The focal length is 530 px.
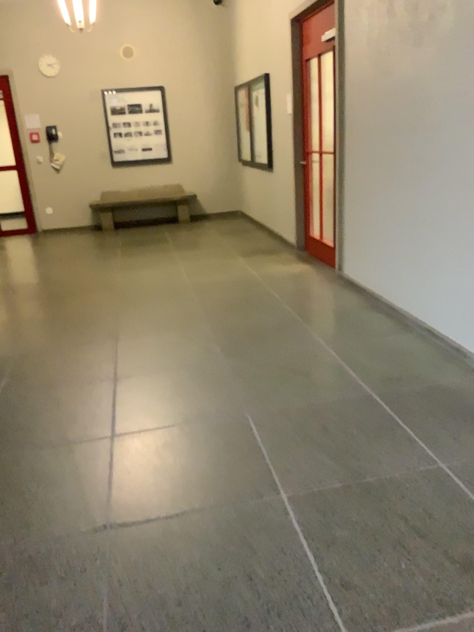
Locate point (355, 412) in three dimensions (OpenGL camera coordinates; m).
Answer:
(0.61, -0.52, -2.69)

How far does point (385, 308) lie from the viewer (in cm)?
407

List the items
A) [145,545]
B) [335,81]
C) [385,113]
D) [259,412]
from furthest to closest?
[335,81]
[385,113]
[259,412]
[145,545]

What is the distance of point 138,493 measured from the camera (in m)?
2.20

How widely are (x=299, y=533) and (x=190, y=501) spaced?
468 millimetres

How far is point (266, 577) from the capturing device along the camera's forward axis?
1740mm

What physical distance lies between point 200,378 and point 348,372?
88cm

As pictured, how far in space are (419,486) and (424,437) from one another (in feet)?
1.20

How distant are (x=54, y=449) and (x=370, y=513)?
4.91ft

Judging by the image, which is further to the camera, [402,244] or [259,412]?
[402,244]

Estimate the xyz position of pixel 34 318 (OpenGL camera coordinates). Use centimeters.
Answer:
(-168, -8, -443)

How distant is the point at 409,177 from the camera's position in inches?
139

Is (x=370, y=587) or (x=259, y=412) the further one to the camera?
(x=259, y=412)

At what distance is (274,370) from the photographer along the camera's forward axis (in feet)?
10.5

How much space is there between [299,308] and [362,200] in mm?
1033

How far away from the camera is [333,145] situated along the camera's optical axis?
472 centimetres

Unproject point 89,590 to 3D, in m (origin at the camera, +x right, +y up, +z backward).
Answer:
(-0.48, -0.92, -1.74)

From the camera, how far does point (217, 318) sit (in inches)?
163

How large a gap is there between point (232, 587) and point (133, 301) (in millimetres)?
3268

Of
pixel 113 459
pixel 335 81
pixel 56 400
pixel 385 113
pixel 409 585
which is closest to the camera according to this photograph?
pixel 409 585

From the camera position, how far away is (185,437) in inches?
101

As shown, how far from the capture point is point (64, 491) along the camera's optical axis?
7.39ft

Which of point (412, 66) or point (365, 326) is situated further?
point (365, 326)
